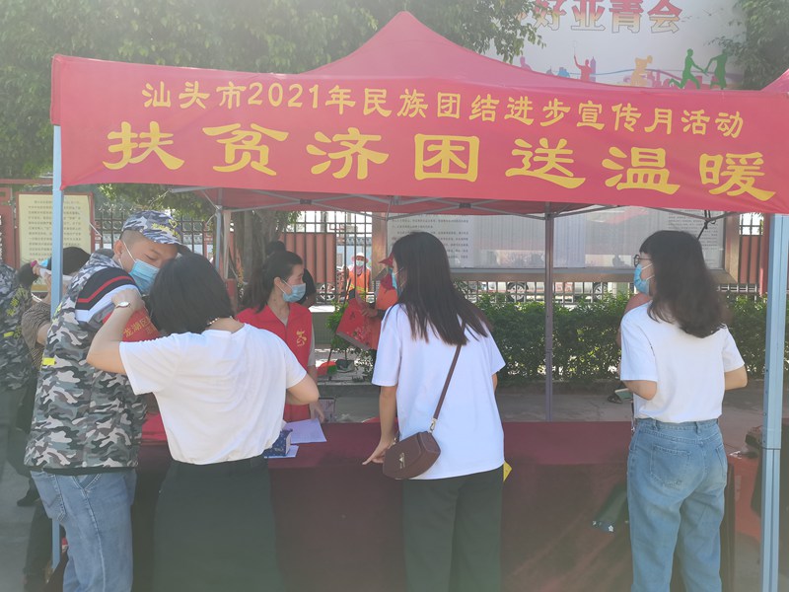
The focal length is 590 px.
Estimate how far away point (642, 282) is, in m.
2.087
